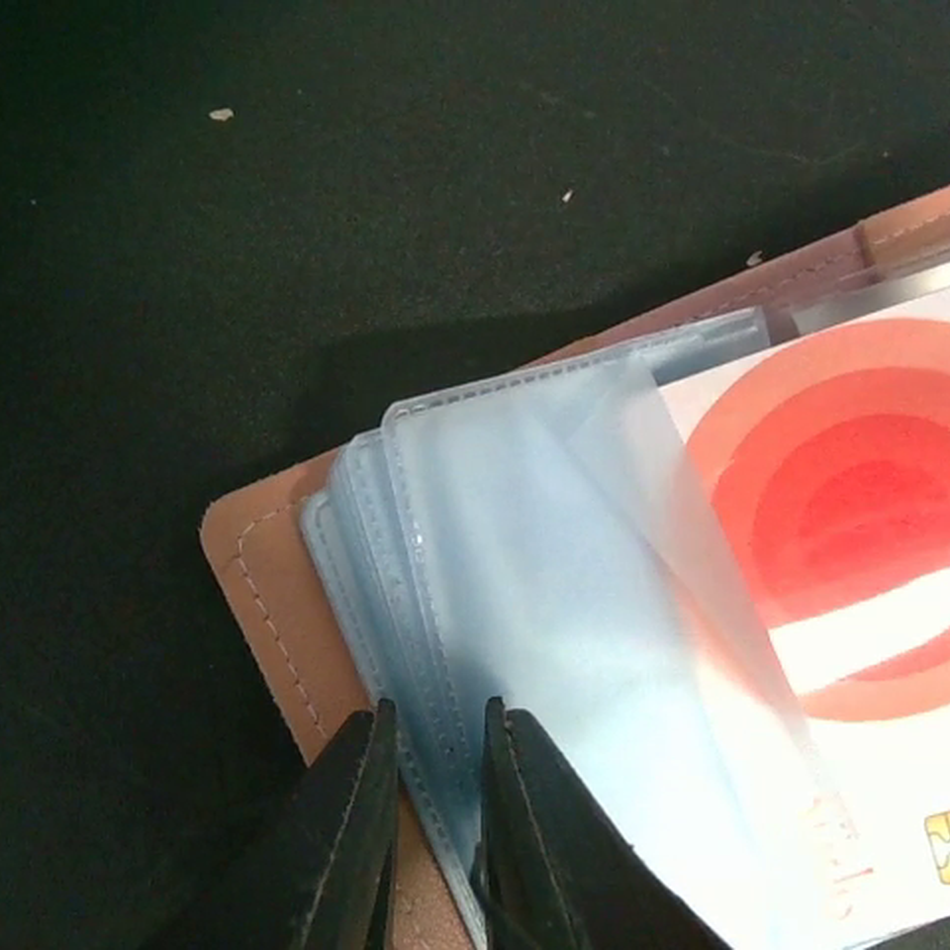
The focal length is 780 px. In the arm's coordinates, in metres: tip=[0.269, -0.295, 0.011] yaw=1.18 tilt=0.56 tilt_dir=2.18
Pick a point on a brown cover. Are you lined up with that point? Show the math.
Brown cover: at (266, 594)
Spot straight below the gripper: (439, 749)
Error right in the image ≈ -0.021 m
Error up in the image ≈ 0.019 m
Image right, in the arm's axes = (cos(yaw), sin(yaw)) = (cos(1.18), sin(1.18)) = (0.381, 0.925)
Image up, in the arm's axes = (-sin(yaw), cos(yaw)) = (-0.925, 0.381)
Move = error right * image right + error up * image up = -0.021 * (0.381, 0.925) + 0.019 * (-0.925, 0.381) = (-0.026, -0.012) m
New position = tip + move = (0.269, -0.295) + (-0.026, -0.012) = (0.243, -0.307) m
Distance to move = sqrt((-0.026)^2 + (-0.012)^2) = 0.029 m
Lined up (within 0.02 m)? 0.029 >= 0.02, so no
